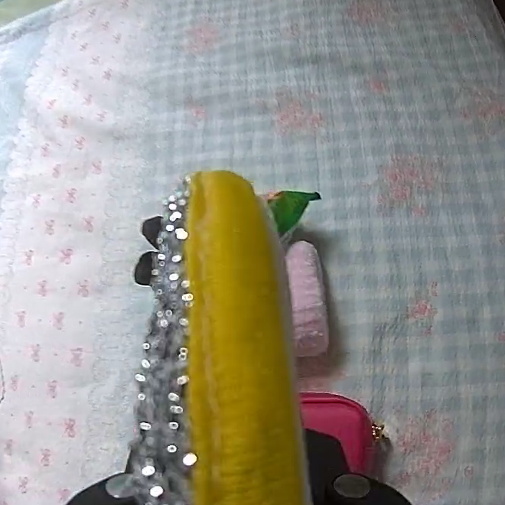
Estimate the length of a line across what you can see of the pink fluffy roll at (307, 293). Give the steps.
Physical span: about 8.1 cm
Edge pixels: (302, 240), (314, 358)
Span in pixels = sqrt((314 - 302)^2 + (358 - 240)^2) = 119 px
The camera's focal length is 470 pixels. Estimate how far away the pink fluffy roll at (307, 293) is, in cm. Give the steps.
Distance = focal length * physical span / span in pixels = 470 * 8.1 / 119 = 32.0 cm
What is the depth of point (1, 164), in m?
0.490
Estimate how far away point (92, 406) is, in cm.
36.7
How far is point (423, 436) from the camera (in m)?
0.286
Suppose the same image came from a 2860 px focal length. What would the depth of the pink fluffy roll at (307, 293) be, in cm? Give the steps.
Distance = focal length * physical span / span in pixels = 2860 * 8.1 / 119 = 194.7 cm
